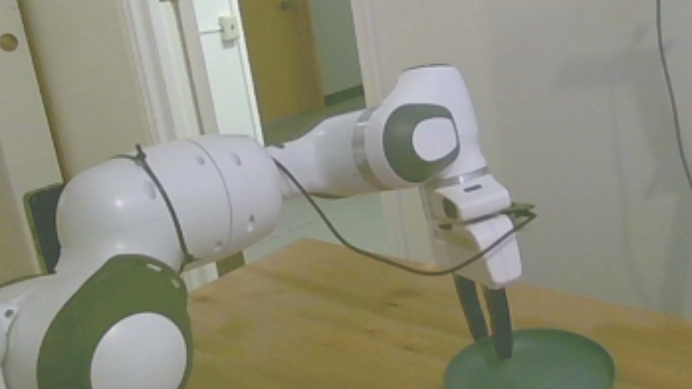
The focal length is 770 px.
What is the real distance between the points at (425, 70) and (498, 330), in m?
0.311
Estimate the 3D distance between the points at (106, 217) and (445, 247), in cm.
48.7
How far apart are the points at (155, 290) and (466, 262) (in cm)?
44.0
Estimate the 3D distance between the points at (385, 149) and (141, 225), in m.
0.290
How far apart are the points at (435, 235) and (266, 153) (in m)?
0.375
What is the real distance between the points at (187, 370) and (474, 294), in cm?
49.1
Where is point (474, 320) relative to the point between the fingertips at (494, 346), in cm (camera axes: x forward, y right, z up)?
3.0, -2.2, 2.5
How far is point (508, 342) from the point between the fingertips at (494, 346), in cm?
4.7
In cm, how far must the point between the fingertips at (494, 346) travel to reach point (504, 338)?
5.1
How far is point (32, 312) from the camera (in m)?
0.530
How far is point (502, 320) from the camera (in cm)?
89.1
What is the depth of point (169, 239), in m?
0.589
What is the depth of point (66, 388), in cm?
48.4
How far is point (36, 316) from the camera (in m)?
0.524
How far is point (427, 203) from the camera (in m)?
0.906
